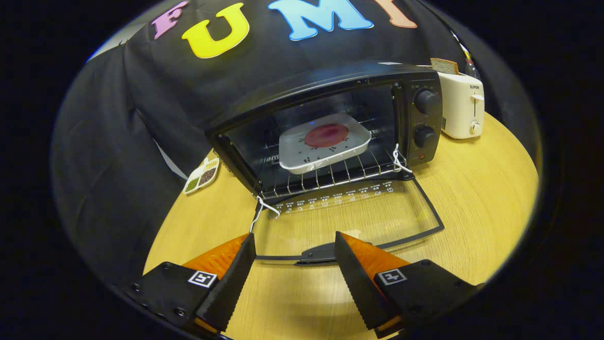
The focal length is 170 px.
- In the actual world, the spot at (282,181) is how far from the spot at (316,95) (cm)? Leave out the unit.
= 16
- Distance of the spot at (356,56) from the lens (cm)? Leave out the unit.
= 44
- how far away is the spot at (405,133) from the camera in this shot
Measure in cm. Leave out the unit.
= 19
- what depth is the spot at (353,53) at
Measure in cm. Leave out the unit.
= 43
- What's the z-distance of the spot at (227,139) from the camera (cm)? Leave out the unit.
= 20
- What distance is there between the spot at (356,56) and the spot at (405,133) (cm)? Leave out the unit.
= 50
- Depth estimate for the spot at (282,181), please. Measure in cm. Leave out the unit.
= 26
- What's the distance to the spot at (419,159) from the camera position (cm)? Leave out the unit.
= 22
